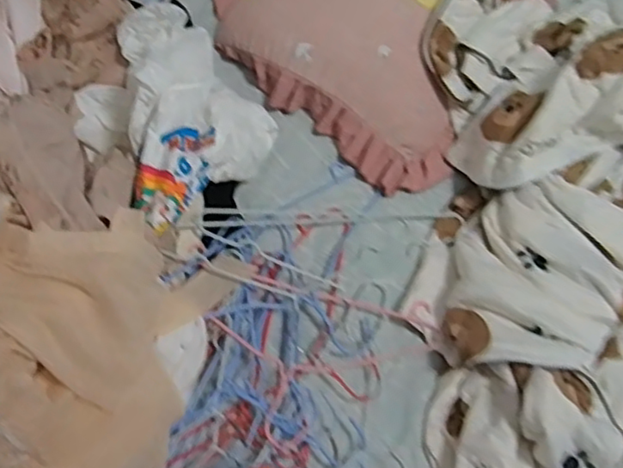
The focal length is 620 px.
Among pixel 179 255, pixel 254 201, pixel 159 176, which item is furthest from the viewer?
pixel 254 201

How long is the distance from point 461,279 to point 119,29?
584 mm

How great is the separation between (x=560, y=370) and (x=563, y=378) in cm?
2.1

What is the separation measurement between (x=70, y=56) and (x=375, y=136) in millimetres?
459

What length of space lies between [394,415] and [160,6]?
63.2 centimetres

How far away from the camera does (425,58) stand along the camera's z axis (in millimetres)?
950

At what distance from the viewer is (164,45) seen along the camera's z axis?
2.642 feet

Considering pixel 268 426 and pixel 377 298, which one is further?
pixel 377 298

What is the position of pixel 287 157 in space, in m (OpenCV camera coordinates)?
(-0.041, -0.118, 0.964)

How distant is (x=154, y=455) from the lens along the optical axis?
733 millimetres

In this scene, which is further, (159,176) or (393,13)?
(393,13)

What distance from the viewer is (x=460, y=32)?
0.967m

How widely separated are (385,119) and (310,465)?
1.708 feet

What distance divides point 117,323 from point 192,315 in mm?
126

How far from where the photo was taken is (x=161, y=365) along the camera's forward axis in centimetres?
71.8

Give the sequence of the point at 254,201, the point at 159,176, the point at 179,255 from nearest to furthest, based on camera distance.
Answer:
the point at 159,176, the point at 179,255, the point at 254,201

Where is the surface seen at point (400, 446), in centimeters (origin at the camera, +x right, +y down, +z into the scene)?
(11.2, 27.8, 82.7)

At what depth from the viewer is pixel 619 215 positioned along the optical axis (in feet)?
2.818

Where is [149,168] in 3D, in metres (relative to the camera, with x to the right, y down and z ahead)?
(-0.201, -0.081, 0.741)

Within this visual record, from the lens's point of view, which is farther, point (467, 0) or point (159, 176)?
point (467, 0)

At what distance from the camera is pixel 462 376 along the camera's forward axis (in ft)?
2.778

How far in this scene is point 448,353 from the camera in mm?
861

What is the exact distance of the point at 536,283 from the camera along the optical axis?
846 millimetres
